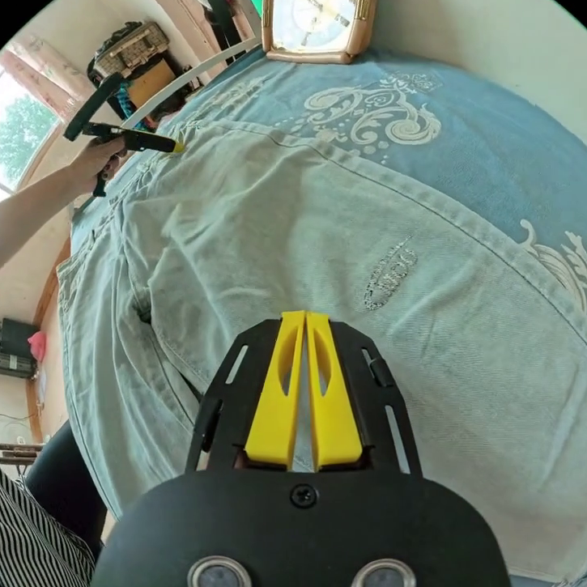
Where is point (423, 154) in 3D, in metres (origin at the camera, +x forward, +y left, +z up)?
(0.220, -0.150, 0.171)

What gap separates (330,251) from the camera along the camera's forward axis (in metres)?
0.216

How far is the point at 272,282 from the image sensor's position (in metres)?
0.217

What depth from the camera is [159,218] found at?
302mm

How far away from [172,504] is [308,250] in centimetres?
21.5

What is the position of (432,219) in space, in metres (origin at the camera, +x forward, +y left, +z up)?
(0.192, -0.133, 0.076)

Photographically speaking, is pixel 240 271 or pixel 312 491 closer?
pixel 312 491

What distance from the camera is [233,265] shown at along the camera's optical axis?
228 millimetres

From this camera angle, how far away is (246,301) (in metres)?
0.210

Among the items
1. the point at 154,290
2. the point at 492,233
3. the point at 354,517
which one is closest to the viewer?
the point at 354,517

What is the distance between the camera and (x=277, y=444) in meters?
0.056

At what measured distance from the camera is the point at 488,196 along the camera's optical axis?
177mm

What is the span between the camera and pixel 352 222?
0.720ft

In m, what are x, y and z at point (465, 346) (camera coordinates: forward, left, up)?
(0.146, -0.137, -0.038)

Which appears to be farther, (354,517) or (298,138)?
(298,138)

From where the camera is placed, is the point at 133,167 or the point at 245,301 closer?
the point at 245,301

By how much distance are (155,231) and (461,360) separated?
388mm

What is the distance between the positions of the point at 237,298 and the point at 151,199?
0.280 m

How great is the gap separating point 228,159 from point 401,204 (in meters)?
0.242

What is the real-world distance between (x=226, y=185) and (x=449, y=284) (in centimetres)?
27.7

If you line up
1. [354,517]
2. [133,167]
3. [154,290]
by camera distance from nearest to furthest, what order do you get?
[354,517]
[154,290]
[133,167]

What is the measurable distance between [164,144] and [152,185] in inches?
3.48

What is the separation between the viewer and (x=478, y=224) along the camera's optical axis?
174 mm
